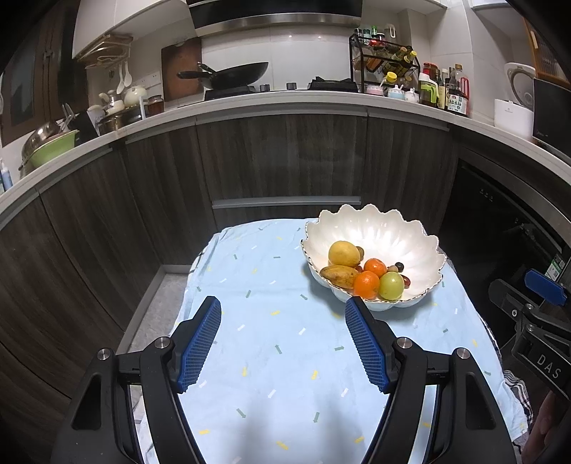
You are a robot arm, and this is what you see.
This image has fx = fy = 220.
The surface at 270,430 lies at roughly 19.5 cm from the camera.
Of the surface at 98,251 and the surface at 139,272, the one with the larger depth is the surface at 139,272.
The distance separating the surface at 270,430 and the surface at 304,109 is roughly 78.1 cm.
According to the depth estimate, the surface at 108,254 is 65.4 cm from the camera.
